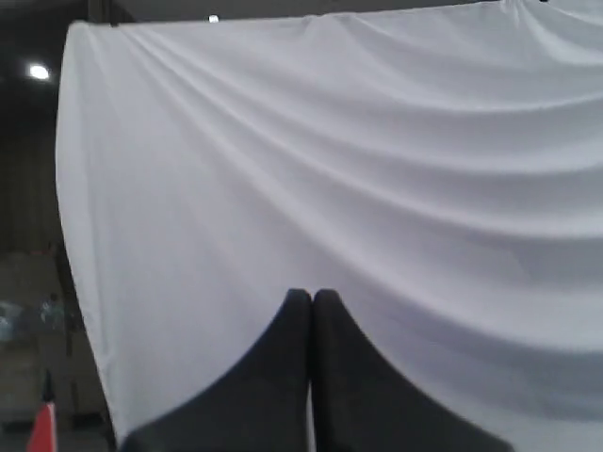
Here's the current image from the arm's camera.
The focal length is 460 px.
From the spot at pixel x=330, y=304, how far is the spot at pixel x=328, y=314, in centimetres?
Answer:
0.7 cm
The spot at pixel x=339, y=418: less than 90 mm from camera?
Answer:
yes
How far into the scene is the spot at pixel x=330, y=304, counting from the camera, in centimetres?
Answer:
10.8 cm
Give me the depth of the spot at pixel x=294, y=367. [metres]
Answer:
0.079 m
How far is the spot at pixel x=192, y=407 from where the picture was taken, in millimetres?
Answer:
63 mm
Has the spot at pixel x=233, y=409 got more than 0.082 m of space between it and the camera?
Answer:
no
